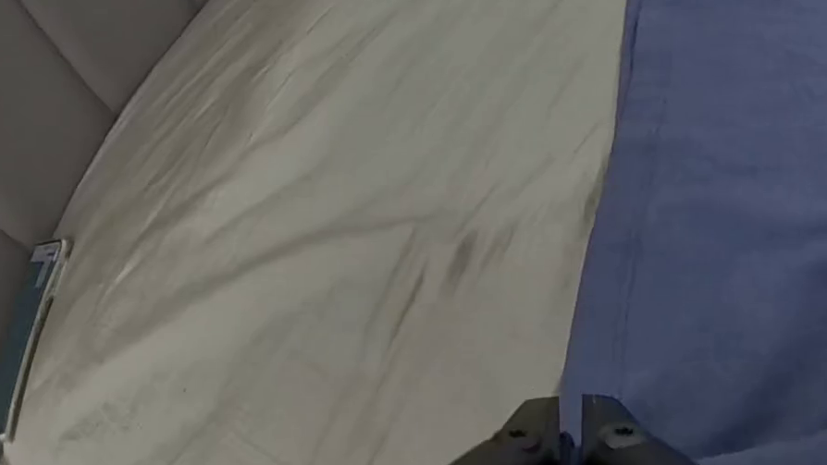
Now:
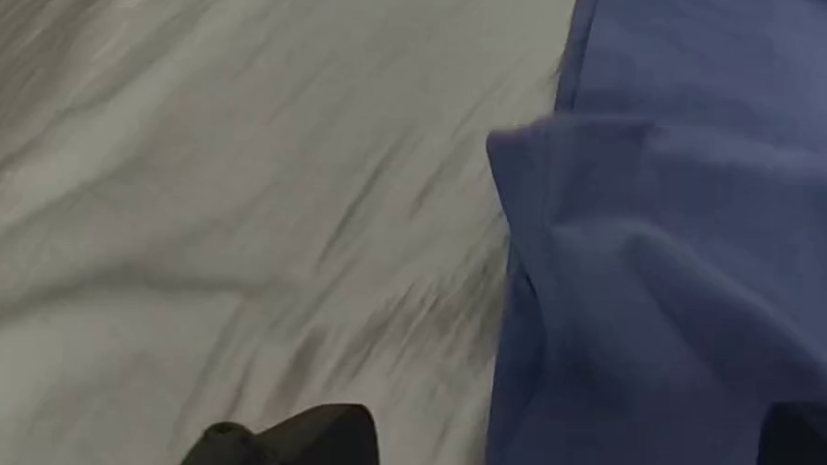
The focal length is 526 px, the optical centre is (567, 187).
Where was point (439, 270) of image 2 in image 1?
[554, 182]
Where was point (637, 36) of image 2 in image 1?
[676, 11]
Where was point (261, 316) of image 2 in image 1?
[431, 234]
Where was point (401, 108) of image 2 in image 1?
[513, 91]
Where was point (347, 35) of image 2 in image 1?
[465, 54]
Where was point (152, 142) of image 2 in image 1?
[332, 148]
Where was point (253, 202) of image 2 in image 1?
[417, 168]
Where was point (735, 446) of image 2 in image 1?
[782, 266]
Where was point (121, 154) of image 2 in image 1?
[309, 161]
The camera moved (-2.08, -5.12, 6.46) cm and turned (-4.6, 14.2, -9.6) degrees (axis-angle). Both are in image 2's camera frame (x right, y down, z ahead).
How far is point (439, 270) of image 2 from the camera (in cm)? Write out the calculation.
In image 1: (554, 182)
Lens distortion: small
Corrected for the turn = (554, 182) rotated by (4.6, -14.2, 9.6) degrees = (425, 125)
Shift in y = 125 - 270 = -145 px
Pixels from centre = 125 - 187 = -62 px
Depth = (focal length · move down - pixels from centre · move ahead) / shift = (526 · (-5.12) - (-62) · 6.46) / (-145) = (-2693.12 - (-400.52)) / (-145) = -2292.6 / (-145) = 15.8 cm
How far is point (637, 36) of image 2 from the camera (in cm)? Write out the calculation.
In image 1: (676, 11)
Lens distortion: too large to triangulate
Depth by eye ≈ 21.9 cm
